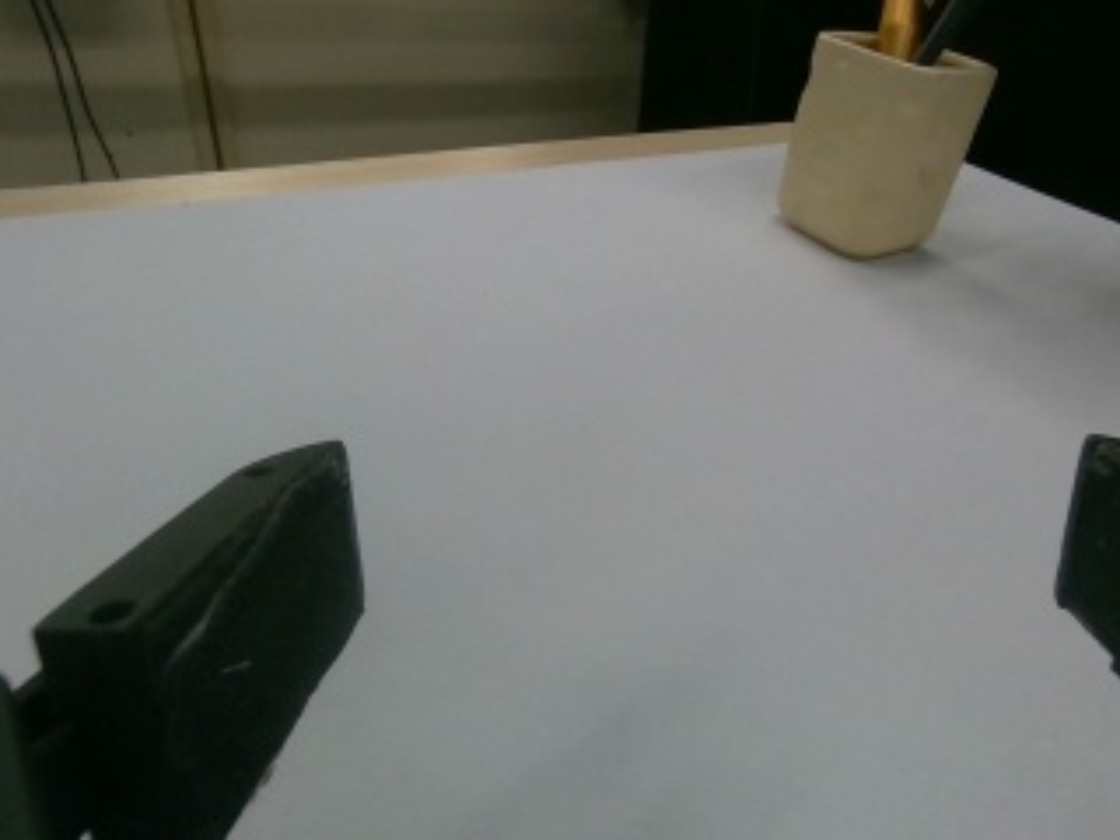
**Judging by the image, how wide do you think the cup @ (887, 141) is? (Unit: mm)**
around 98 mm

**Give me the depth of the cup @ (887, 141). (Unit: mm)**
around 405 mm

